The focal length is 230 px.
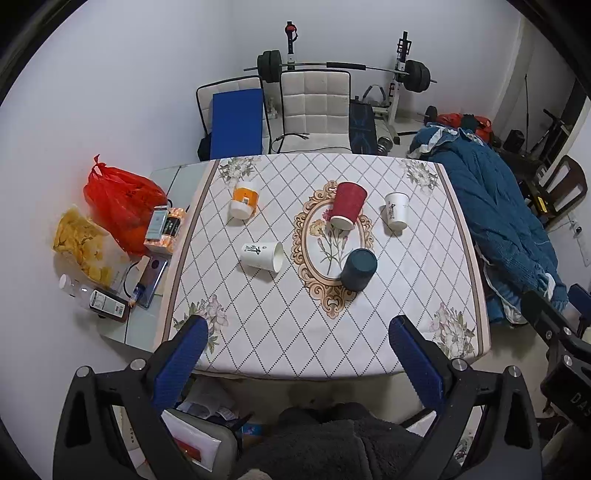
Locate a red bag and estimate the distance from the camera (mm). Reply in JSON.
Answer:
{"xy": [122, 199], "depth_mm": 502}

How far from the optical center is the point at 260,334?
0.478 metres

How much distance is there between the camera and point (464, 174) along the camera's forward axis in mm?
1168

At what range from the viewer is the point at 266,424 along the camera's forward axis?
2.916ft

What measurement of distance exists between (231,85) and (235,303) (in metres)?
1.164

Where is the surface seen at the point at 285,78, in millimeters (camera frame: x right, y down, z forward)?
(-62, -930, 969)

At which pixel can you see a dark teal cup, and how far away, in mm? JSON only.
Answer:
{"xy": [358, 270], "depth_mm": 428}

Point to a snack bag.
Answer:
(83, 246)

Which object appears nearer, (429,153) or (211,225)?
(211,225)

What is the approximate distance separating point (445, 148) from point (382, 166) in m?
1.144

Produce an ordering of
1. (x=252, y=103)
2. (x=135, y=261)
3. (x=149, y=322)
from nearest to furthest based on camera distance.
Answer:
(x=149, y=322) → (x=135, y=261) → (x=252, y=103)

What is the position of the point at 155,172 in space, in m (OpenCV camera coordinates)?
(-0.591, -0.326, 0.776)

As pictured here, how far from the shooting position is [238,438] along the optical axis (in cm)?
62.5

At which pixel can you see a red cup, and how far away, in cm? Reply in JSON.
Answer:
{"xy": [348, 205], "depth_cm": 54.3}

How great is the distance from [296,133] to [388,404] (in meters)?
1.634

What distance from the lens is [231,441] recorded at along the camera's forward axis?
56.8 centimetres

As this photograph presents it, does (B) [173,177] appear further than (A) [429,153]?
No

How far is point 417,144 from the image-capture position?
1500mm

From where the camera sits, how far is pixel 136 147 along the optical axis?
0.657 meters

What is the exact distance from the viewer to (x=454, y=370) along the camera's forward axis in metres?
0.062

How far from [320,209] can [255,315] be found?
33.0cm

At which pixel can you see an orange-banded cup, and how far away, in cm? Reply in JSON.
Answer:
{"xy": [244, 202], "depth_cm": 57.4}

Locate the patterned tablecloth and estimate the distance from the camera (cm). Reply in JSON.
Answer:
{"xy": [259, 332], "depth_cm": 48.0}
